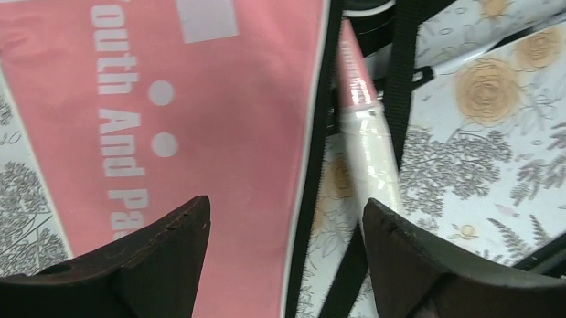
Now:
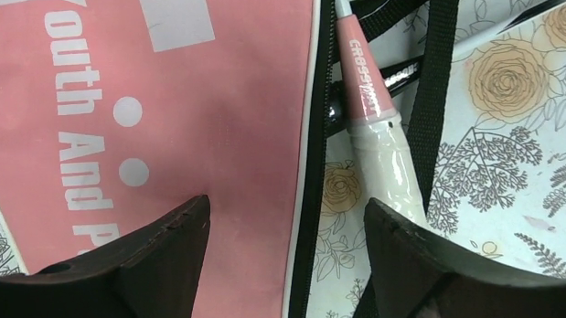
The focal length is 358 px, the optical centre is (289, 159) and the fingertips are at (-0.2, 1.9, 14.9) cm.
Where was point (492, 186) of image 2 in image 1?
[472, 179]
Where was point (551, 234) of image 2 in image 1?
[516, 219]
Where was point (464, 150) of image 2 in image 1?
[450, 147]
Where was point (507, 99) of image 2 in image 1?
[486, 107]
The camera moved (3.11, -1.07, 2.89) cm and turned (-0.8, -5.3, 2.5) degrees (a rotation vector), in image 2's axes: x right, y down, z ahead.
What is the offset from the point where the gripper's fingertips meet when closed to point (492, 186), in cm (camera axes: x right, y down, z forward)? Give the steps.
Match in image 1: (472, 179)
Lens distortion: small
Corrected for the turn = (472, 179) rotated by (0.8, 5.3, -2.5) degrees = (516, 166)
Shift in x = 516 − 492 = 24 px
Pixels from centre = 516 − 289 = 227 px
Depth = (focal length × move right − pixels from centre × move ahead) / shift = (358 × 3.11 − 227 × 2.89) / 24 = (1113.38 − 656.03) / 24 = 457.35 / 24 = 19.1 cm
Right of the camera = (x − centre x) × depth / focal length = (492 − 289) × 19.1 / 358 = 10.8 cm
Down from the camera = (y − centre y) × depth / focal length = (186 − 159) × 19.1 / 358 = 1.4 cm
Offset = (right, down, depth) − fingertips = (10.8, 1.4, 19.1) − (-0.2, 1.9, 14.9) = (11.0, -0.5, 4.2) cm
Between the fingers? no
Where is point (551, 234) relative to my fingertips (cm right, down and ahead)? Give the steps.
Match in image 1: (516, 219)
Lens distortion: small
Corrected for the turn = (516, 219) rotated by (0.8, 5.3, -2.5) degrees = (567, 206)
Shift in y = 206 − 234 = -28 px
Pixels from centre = 206 − 159 = 47 px
Depth = (focal length × move down − pixels from centre × move ahead) / shift = (358 × (-1.07) − 47 × 2.89) / (-28) = (-383.06 − 135.83) / (-28) = -518.89 / (-28) = 18.5 cm
Right of the camera ≈ 13.8 cm
Down from the camera ≈ 3.9 cm
Offset = (right, down, depth) − fingertips = (13.8, 3.9, 18.5) − (-0.2, 1.9, 14.9) = (14.0, 2.0, 3.6) cm
Between the fingers? no
